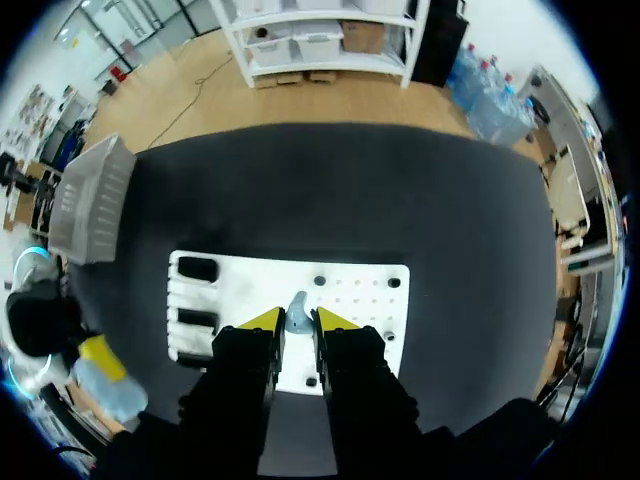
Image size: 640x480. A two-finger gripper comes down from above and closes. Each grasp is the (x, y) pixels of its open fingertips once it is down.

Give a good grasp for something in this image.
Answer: [[201, 288], [205, 249]]

